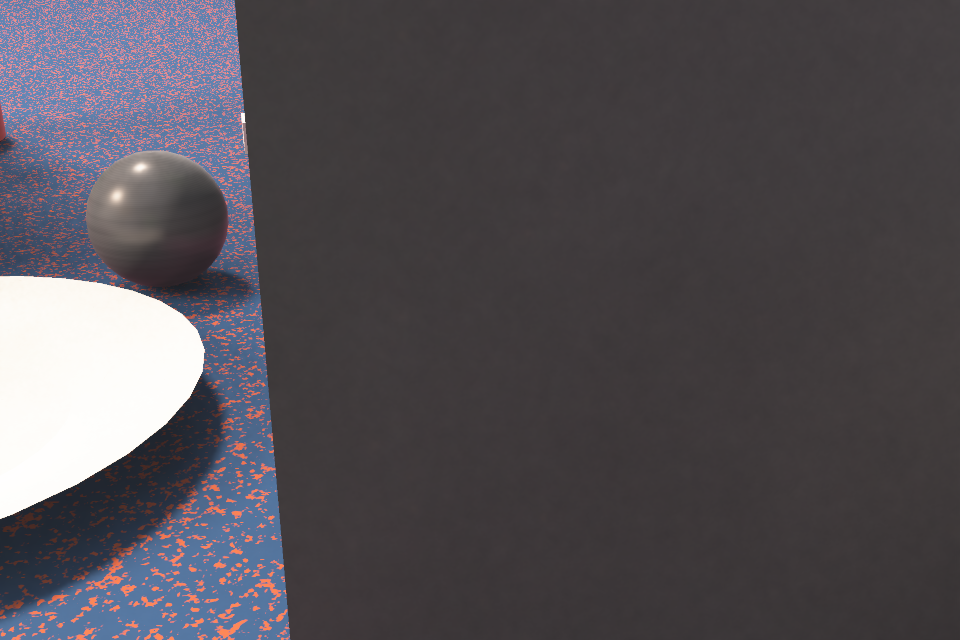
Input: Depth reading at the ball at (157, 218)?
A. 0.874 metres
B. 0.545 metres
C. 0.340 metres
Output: C.
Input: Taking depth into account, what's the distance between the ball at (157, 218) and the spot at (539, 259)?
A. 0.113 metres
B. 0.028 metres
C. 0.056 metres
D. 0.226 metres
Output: D.
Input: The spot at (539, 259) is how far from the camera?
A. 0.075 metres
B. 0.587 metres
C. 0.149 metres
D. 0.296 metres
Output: C.
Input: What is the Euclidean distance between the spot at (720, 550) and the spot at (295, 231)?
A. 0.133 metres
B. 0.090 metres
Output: B.
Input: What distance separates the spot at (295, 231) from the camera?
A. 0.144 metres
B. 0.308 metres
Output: A.
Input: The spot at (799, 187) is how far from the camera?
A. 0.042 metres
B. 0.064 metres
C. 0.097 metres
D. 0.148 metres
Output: D.
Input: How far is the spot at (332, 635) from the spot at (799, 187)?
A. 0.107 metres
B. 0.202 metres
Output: A.
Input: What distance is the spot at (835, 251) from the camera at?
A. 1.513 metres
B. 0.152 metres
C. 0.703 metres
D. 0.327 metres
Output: B.
